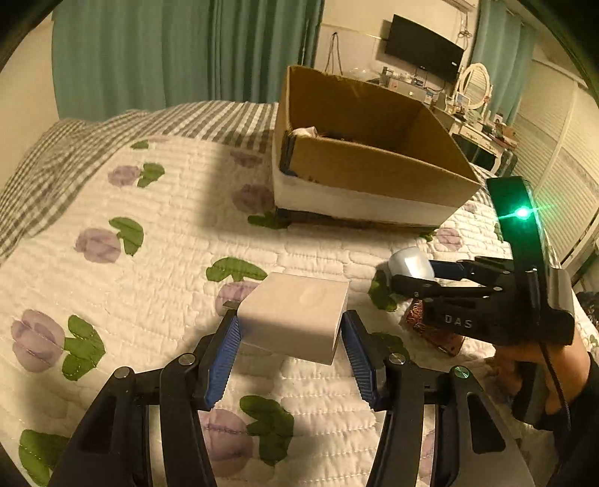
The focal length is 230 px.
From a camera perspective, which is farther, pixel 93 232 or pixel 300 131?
pixel 300 131

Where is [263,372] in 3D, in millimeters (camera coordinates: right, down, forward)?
(-18, 79, 142)

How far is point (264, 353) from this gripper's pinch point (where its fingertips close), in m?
0.043

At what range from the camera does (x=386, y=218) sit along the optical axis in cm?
22.8

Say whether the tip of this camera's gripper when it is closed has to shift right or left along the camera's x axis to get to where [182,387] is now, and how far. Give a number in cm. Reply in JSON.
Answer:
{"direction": "left", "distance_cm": 3.5}

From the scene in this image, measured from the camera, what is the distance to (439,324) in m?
0.134

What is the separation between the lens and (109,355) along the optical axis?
103mm

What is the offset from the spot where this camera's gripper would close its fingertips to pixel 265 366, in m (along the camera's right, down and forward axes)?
(-0.017, 0.041, 0.015)

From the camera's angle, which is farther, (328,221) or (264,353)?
(328,221)

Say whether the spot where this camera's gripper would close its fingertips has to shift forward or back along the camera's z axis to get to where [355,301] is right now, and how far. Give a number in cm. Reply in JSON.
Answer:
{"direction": "forward", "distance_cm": 7.4}

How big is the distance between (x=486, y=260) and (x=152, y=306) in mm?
315

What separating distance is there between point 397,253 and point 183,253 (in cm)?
20.6

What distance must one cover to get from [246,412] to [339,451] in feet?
0.203

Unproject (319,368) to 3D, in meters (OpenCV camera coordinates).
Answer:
(0.020, 0.078, 0.147)

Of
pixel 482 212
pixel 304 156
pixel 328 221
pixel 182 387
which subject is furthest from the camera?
pixel 482 212

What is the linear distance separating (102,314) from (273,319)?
0.123 metres

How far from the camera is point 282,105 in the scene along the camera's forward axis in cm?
18.6

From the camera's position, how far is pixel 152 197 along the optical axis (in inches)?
8.16

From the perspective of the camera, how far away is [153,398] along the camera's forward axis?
0.198ft

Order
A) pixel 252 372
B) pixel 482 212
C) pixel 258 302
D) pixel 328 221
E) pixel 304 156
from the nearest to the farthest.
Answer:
1. pixel 258 302
2. pixel 252 372
3. pixel 304 156
4. pixel 328 221
5. pixel 482 212

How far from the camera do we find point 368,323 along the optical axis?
19.4 centimetres

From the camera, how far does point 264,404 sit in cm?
12.4

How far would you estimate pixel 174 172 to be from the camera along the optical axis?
23.4 centimetres

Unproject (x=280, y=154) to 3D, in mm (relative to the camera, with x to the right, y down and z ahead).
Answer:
(-7, -80, 169)

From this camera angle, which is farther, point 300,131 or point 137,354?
point 300,131

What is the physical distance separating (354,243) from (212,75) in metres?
2.155

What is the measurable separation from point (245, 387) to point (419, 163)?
21.7 cm
